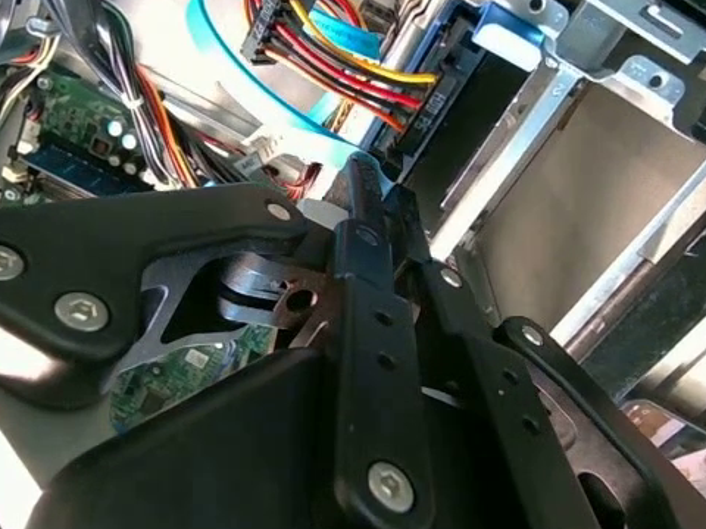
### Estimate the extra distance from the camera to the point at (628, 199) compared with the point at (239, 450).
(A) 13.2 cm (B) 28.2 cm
A

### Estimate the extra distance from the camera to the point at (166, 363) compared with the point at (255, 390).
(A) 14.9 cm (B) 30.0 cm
B

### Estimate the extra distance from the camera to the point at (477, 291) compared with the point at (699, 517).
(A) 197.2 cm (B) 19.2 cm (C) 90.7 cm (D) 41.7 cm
B

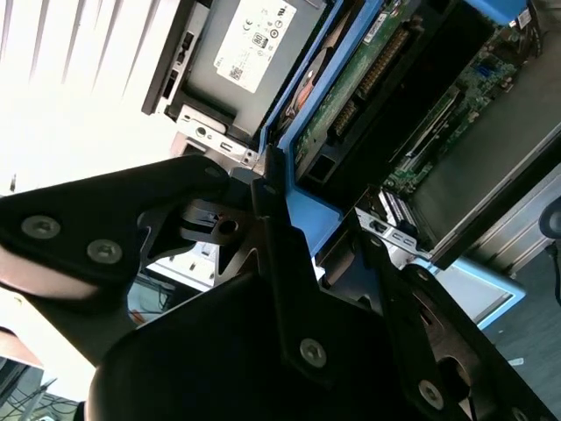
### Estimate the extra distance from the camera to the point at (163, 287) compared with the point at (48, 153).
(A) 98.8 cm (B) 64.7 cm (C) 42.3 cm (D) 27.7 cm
A

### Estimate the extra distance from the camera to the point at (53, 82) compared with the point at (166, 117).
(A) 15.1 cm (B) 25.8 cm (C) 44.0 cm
A

